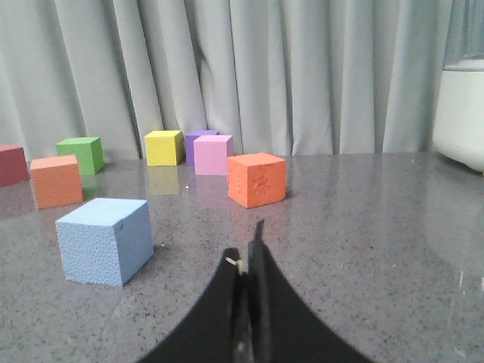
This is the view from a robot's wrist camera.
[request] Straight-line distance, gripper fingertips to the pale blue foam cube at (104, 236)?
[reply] Roughly 9.6 inches
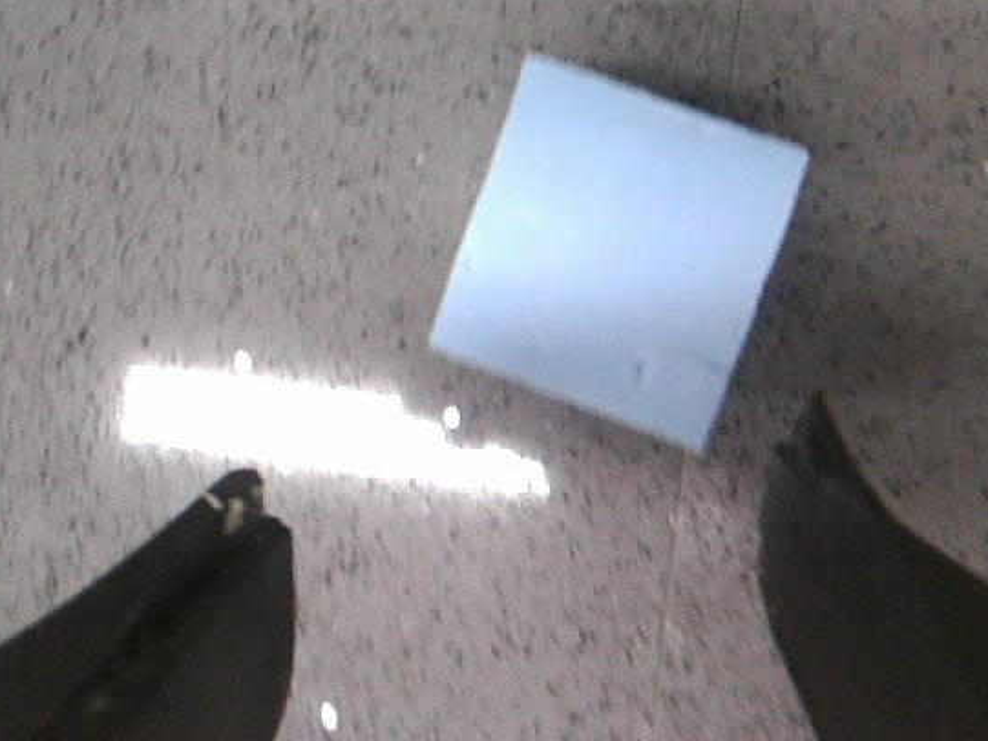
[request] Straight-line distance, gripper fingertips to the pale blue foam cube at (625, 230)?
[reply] Roughly 3.1 inches
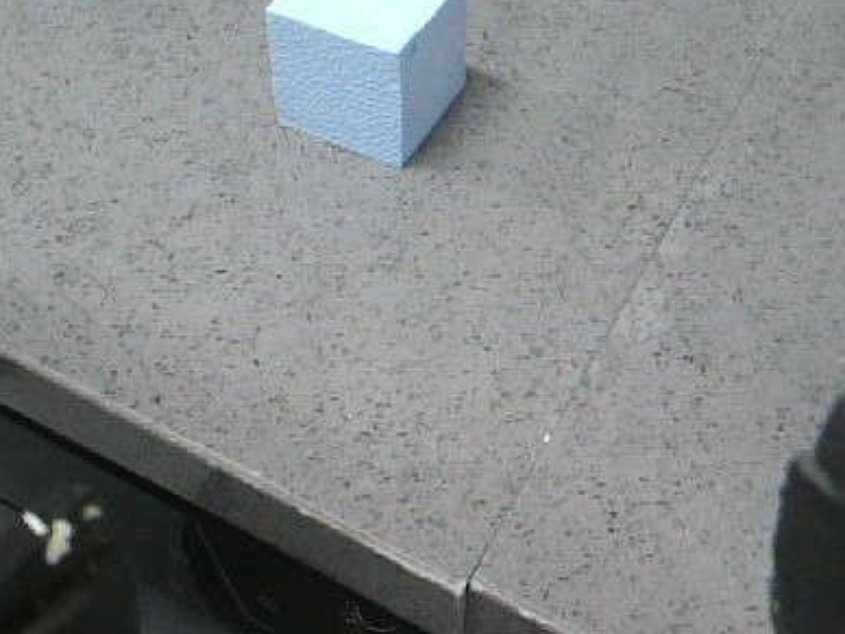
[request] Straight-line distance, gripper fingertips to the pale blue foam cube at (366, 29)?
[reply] Roughly 12.3 inches
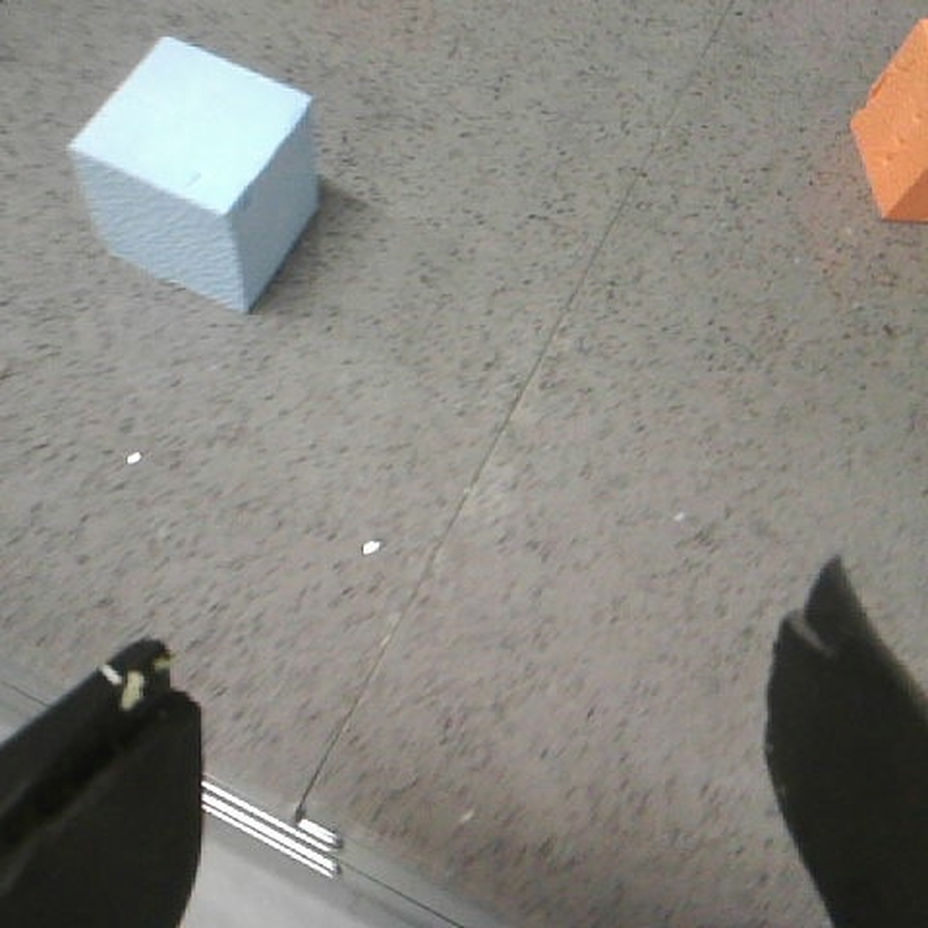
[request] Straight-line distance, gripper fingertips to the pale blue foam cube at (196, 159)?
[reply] Roughly 10.0 inches
